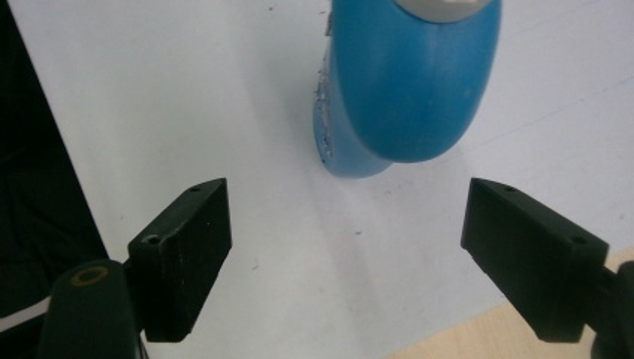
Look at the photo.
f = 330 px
Prompt: The bottle at [407, 83] is less than 3.9 cm from camera, true?
Response: no

Prompt: For the spot at pixel [81, 284] and the spot at pixel [38, 27], whose distance to the camera is larger? Answer in a sentence.
Response: Of the two, the spot at pixel [81, 284] and the spot at pixel [38, 27], the farther is the spot at pixel [38, 27].

Prompt: Which sits further from the lens, the spot at pixel [374, 127] or the spot at pixel [377, 308]? Answer in a sentence.
Response: Of the spot at pixel [377, 308] and the spot at pixel [374, 127], the more remote from the camera is the spot at pixel [377, 308].

Prompt: How far would I have to move to get from the spot at pixel [518, 220] to the bottle at [407, 83] in a straight line, in centimeters? A rough figure will do. Answer in a sentence.
Response: distance from the spot at pixel [518, 220] to the bottle at [407, 83] is roughly 5 cm

Prompt: How far into the scene is the spot at pixel [624, 231], counting from the camera, in centimeters? A rough figure will do. Answer in a sentence.
Response: In this image, the depth of the spot at pixel [624, 231] is roughly 26 cm.

